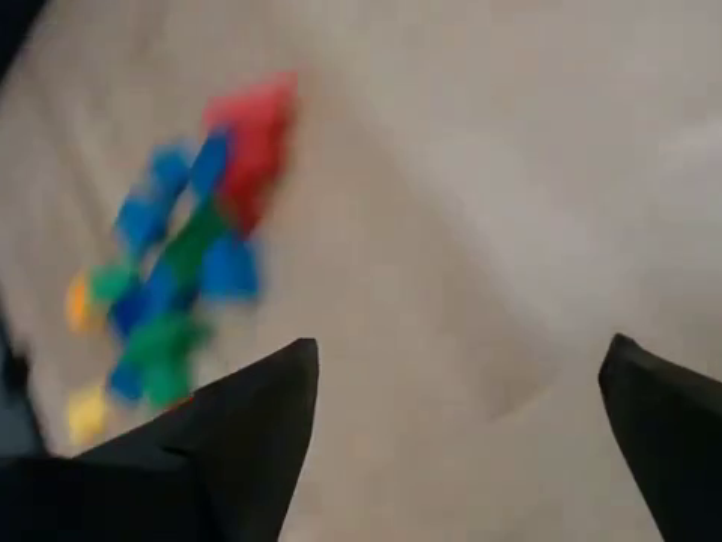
**Give me the depth of the small blue block @ (209, 166).
1) 53.7 centimetres
2) 20.9 centimetres
3) 33.5 centimetres
4) 86.0 centimetres**
3)

**What is the remaining forward travel for the fingers to reach the green block @ (205, 226)?
1) 10.2 centimetres
2) 21.9 centimetres**
2)

**What translation, sideways and vertical only, points the jaws at the small blue block @ (209, 166)?
1) right: 15.5 centimetres, up: 0.7 centimetres
2) left: 15.5 centimetres, up: 0.7 centimetres**
2)

**Which side would I find the green block @ (205, 226) on relative to my fingers, left or right?
1) right
2) left**
2)

